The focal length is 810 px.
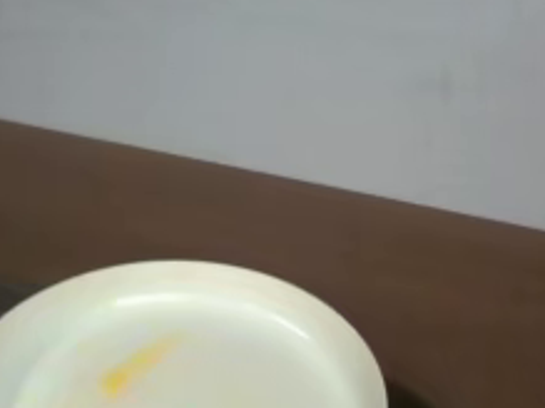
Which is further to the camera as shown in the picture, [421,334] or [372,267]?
[372,267]

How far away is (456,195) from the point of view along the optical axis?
2.065ft

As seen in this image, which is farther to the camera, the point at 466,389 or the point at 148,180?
the point at 148,180

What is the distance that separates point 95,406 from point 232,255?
193mm

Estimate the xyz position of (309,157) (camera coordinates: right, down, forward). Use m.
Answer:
(0.030, -0.036, 0.655)

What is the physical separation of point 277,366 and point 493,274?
216 millimetres

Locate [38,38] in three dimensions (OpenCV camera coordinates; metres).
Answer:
(-0.197, -0.139, 0.687)

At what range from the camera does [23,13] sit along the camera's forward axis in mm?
683

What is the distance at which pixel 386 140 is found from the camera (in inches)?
24.78

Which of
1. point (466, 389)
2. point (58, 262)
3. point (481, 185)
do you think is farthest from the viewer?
point (481, 185)

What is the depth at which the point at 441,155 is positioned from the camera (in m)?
0.62

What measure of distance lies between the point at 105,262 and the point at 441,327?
0.696ft

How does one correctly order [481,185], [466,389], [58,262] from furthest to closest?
[481,185] > [58,262] > [466,389]

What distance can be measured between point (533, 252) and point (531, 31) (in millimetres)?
156

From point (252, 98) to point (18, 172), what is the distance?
7.54 inches

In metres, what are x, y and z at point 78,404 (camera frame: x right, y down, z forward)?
(-0.088, 0.091, 0.360)

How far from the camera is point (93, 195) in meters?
0.60

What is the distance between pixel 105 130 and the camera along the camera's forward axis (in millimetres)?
703

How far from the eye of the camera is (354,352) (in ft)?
1.24

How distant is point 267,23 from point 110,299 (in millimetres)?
294

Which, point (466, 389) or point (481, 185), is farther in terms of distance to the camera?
point (481, 185)

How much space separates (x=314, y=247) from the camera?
0.56m

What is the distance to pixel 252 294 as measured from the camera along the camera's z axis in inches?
16.37
